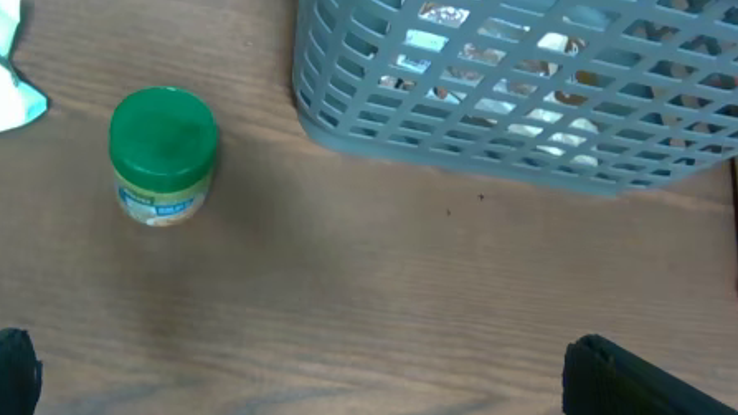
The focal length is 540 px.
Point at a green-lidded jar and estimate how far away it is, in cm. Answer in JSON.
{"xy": [164, 129], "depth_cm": 33.2}
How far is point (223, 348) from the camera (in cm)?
35.9
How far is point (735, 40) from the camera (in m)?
0.283
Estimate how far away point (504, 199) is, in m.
0.473
